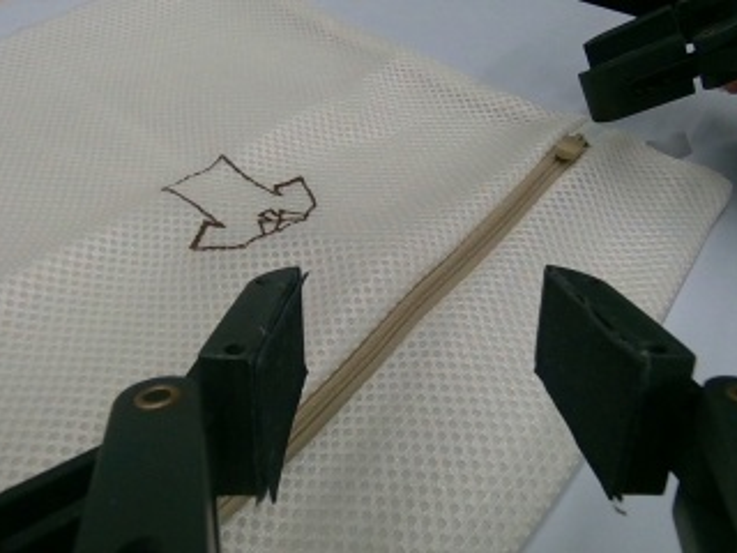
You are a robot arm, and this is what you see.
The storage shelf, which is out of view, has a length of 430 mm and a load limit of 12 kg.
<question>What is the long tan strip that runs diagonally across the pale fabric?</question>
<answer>A zipper.</answer>
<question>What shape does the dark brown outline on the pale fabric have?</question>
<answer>The outline has the shape of a short-sleeved shirt.</answer>
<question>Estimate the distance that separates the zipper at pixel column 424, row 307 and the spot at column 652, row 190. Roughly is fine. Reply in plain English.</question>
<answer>Going straight from the zipper at pixel column 424, row 307 to the spot at column 652, row 190 covers 132 millimeters.</answer>
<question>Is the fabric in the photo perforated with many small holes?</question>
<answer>Yes, it is.</answer>
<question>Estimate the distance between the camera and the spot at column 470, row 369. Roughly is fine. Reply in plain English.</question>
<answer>The spot at column 470, row 369 lies at roughly 168 millimeters from the camera.</answer>
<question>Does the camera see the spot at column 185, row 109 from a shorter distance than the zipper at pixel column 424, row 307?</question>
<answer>No</answer>
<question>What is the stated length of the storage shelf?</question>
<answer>The stated length of the storage shelf is 430 mm.</answer>
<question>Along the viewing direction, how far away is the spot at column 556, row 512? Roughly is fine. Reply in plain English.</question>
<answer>From the lens, the spot at column 556, row 512 is about 146 millimeters away.</answer>
